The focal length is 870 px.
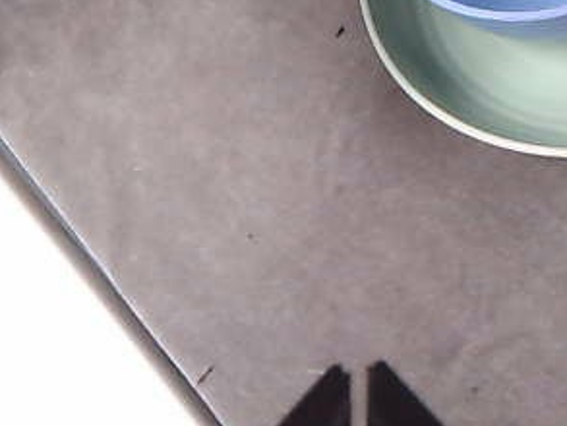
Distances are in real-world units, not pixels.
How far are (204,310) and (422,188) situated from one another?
0.105 m

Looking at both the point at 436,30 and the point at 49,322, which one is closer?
the point at 436,30

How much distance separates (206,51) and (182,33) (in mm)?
19

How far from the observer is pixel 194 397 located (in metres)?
0.360

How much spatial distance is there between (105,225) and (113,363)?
0.213 feet

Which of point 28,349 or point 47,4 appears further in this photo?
point 47,4

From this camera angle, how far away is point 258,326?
35.4 centimetres

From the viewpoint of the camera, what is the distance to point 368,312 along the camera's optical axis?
1.090 ft

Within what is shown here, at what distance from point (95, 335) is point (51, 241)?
0.186 feet

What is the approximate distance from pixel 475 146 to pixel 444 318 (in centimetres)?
6.8

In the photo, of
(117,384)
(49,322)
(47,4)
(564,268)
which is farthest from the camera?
(47,4)

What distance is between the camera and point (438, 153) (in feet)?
1.112

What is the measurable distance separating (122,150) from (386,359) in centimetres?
17.0

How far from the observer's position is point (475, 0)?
316 millimetres

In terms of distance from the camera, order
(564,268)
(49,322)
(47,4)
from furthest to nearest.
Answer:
1. (47,4)
2. (49,322)
3. (564,268)

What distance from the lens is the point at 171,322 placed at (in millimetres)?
374

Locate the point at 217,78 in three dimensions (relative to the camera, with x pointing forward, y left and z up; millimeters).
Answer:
(403, 30, 62)

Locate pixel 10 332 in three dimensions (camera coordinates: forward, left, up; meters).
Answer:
(0.415, 0.124, -0.054)

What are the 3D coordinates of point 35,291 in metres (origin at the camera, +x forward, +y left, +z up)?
(0.415, 0.113, -0.036)

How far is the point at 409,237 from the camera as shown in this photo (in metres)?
0.334

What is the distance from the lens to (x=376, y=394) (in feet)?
0.367

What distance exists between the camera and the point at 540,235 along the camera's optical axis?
1.012 ft
